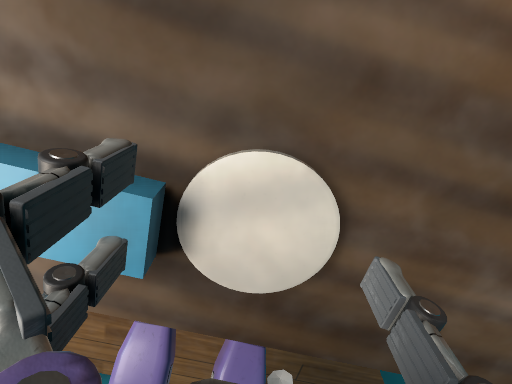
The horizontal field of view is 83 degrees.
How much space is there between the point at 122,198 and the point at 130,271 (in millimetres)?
52

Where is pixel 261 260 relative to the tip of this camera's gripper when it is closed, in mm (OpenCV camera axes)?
(6, 22, 51)

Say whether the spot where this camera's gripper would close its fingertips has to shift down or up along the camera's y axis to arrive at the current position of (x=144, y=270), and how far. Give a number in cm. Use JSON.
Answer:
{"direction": "down", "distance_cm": 2.5}

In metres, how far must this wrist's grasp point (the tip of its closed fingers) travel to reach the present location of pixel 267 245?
0.048

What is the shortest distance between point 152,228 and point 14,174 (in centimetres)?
8.0

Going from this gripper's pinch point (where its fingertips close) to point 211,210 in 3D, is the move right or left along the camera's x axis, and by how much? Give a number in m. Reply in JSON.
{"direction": "left", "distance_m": 0.027}

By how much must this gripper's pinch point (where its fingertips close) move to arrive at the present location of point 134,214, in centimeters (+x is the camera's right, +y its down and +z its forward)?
(-7.0, -1.3, 1.7)

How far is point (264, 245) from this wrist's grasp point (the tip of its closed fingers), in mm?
48

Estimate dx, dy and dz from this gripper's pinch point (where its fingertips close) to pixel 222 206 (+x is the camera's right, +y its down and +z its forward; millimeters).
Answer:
(-20, -17, 35)

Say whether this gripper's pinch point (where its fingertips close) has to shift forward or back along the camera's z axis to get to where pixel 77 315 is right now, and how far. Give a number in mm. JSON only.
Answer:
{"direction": "back", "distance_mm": 33}

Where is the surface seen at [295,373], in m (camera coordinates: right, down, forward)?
(0.205, 0.943, 1.492)

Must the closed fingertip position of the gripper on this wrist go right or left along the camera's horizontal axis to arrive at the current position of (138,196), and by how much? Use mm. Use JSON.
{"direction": "left", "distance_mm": 65}

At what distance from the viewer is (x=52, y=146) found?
179 mm

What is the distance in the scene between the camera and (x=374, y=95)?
16.3cm

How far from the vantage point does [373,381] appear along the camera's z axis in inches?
59.14

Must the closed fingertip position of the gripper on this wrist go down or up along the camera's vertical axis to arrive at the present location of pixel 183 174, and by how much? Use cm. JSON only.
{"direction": "up", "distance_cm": 3.7}

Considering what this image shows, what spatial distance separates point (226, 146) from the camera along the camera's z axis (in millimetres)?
177

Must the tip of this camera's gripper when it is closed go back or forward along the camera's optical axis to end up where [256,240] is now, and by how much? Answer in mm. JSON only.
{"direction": "forward", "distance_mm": 44}

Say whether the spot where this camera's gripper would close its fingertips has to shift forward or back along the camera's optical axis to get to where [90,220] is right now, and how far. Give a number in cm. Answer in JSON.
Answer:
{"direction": "forward", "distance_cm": 1.9}
